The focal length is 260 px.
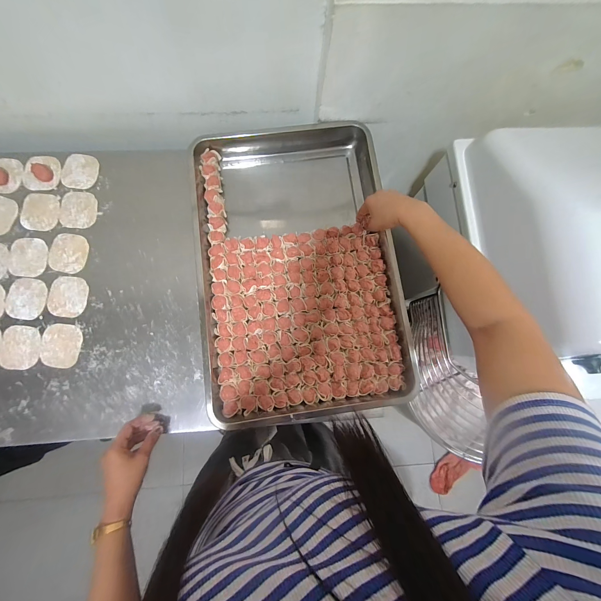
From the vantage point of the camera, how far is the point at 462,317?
335mm

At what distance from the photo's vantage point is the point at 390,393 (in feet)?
1.62

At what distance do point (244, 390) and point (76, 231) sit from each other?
485mm

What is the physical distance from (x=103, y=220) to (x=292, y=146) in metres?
0.45

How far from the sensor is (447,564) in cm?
15.5

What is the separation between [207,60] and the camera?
0.47m

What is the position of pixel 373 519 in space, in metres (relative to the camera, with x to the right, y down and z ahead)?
(0.056, 0.168, 0.198)

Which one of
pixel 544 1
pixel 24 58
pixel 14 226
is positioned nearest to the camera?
pixel 544 1

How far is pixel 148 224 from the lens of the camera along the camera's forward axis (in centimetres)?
56.3

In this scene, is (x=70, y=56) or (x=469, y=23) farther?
(x=70, y=56)

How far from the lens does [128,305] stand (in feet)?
1.73

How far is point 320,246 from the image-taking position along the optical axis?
53.3 centimetres

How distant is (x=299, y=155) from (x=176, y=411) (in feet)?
2.00

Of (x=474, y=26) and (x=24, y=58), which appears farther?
(x=24, y=58)

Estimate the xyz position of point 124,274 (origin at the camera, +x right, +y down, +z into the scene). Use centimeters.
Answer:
(-36.5, -5.3, 53.5)

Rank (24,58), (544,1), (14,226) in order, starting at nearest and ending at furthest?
(544,1) < (24,58) < (14,226)

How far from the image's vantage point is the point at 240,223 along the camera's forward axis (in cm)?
58.4

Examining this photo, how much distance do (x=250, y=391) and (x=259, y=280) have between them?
0.698 feet

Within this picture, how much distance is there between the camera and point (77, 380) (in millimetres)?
500

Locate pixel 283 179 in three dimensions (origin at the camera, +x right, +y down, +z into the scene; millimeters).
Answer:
(-39, -282, 601)

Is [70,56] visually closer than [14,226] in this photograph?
Yes

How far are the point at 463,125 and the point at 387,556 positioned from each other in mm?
795

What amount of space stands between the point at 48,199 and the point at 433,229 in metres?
0.76
